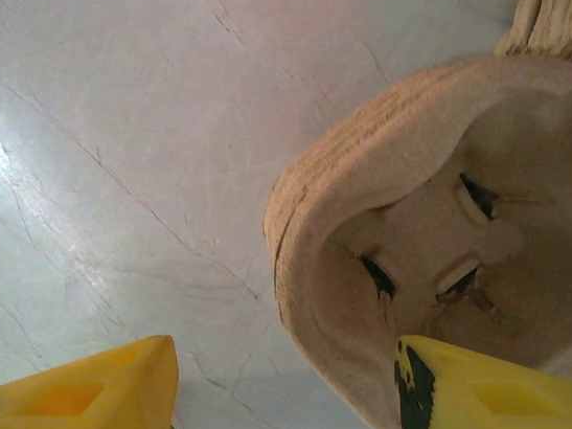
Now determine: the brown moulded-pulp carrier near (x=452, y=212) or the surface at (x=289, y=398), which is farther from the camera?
The surface at (x=289, y=398)
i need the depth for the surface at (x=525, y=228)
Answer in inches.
About 6 inches
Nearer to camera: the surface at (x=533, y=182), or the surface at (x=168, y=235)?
The surface at (x=533, y=182)
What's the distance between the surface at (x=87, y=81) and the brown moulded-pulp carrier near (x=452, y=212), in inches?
About 6 inches
